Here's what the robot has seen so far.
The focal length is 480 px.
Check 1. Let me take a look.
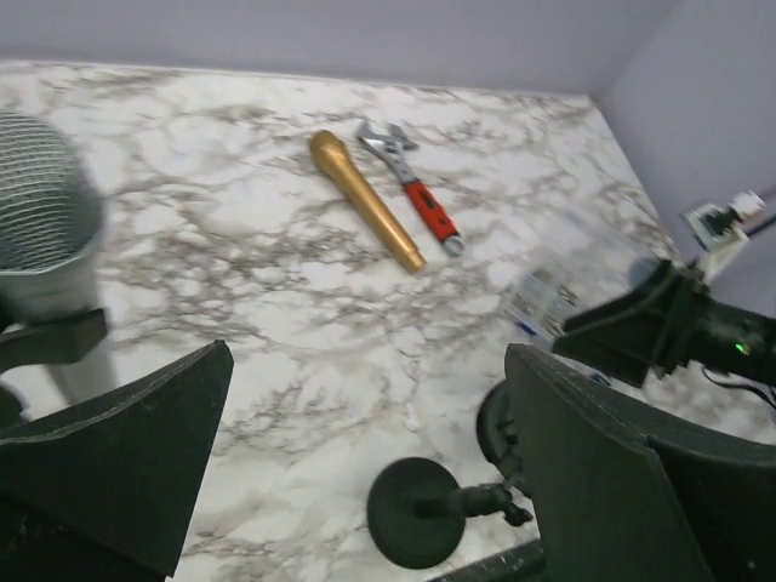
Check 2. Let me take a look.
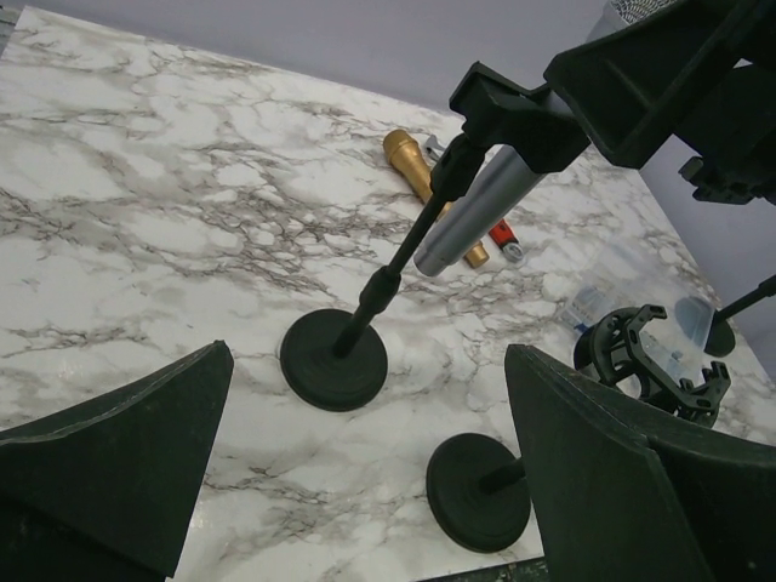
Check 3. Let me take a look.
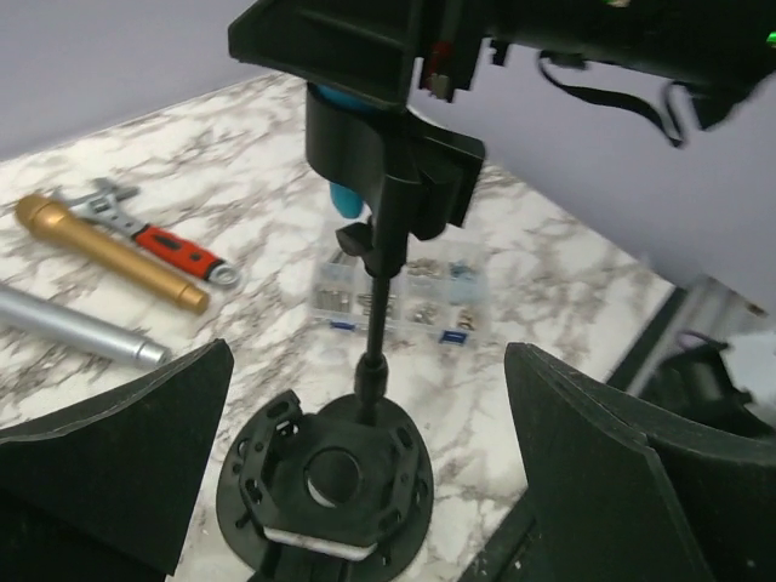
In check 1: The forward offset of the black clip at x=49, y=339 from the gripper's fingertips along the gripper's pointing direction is 3.0 centimeters.
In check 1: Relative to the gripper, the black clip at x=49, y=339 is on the left.
